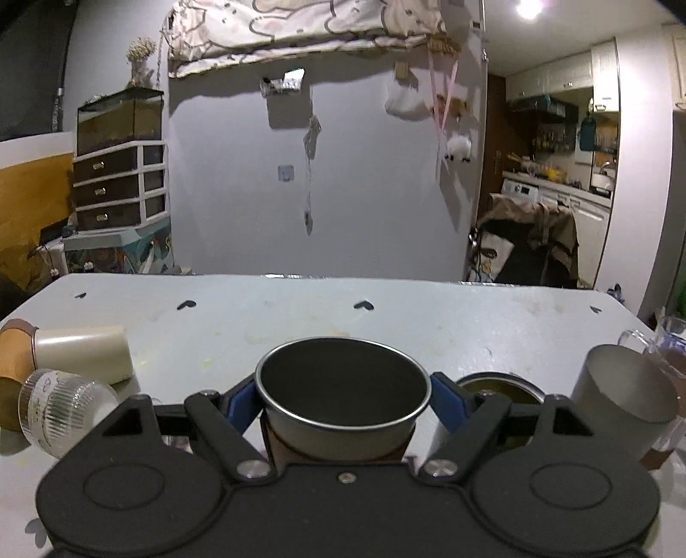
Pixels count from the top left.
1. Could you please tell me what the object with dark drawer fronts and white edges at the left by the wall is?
A small chest of drawers
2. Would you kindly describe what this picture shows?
A black gripper is around a metal-rimmed cup at a white table with other cups and a clear ribbed container, with a grey wall, a small drawer unit and a kitchen in the background.
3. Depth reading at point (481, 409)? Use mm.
84 mm
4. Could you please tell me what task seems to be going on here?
The gripper seems to be picking up or placing a cup on a white table.
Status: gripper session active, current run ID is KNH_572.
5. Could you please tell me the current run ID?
The current run ID is KNH_572.
